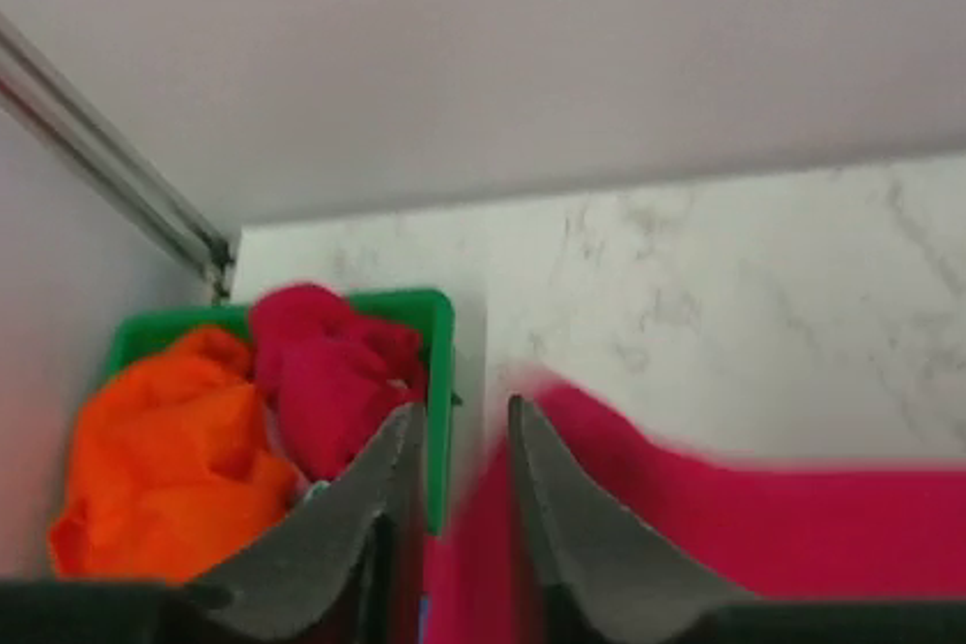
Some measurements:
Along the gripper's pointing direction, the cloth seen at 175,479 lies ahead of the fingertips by 16.4 centimeters.
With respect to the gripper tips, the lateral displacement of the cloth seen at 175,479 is 16.2 centimeters left.
